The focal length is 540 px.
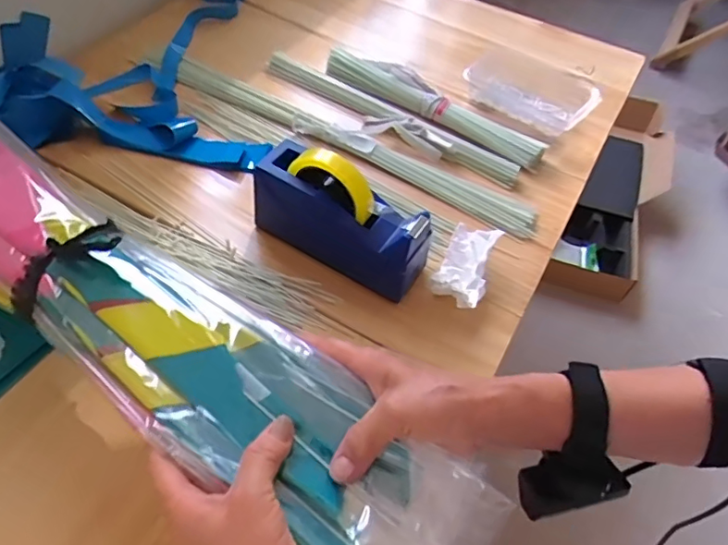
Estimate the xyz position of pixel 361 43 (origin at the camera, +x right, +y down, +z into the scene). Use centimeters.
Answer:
(-0.6, -39.2, 93.3)

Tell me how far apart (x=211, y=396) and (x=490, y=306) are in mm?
355

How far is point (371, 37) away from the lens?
951mm

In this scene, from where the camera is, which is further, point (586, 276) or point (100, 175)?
point (586, 276)

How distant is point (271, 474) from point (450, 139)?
0.56 m

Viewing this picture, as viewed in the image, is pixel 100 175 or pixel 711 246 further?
pixel 711 246

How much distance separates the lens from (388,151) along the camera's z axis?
0.77 m

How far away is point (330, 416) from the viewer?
385 mm

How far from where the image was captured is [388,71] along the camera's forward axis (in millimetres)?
843

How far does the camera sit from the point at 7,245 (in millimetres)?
440

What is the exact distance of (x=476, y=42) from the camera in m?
0.95

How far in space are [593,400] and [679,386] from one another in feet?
0.19

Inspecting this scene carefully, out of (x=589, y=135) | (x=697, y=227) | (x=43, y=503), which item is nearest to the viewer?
(x=43, y=503)

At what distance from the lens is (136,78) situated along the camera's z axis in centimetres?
78.8

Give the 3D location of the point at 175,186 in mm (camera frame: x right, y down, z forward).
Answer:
(-244, -112, 688)

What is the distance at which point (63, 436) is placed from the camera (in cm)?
48.3

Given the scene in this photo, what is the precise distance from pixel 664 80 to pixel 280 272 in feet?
5.53

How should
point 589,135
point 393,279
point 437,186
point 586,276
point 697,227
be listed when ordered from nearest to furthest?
point 393,279 → point 437,186 → point 589,135 → point 586,276 → point 697,227

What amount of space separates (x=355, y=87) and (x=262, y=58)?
181 mm

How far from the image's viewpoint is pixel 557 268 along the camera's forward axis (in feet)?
4.03

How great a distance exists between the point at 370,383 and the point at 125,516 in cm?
26.0

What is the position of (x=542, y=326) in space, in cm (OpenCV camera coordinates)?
(41.2, 12.5, 128.9)

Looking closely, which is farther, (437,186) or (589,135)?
(589,135)
